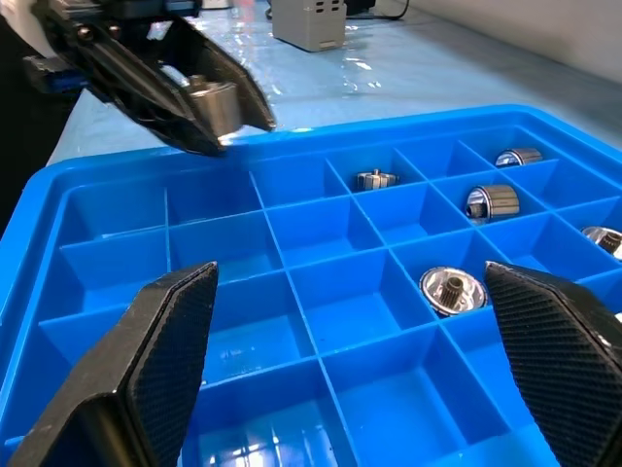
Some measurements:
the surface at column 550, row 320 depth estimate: 2.9 in.
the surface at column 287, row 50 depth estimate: 24.1 in.
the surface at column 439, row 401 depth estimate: 6.5 in.
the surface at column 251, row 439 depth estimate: 6.0 in.
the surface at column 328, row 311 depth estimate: 8.0 in.
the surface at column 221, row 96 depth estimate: 6.2 in.
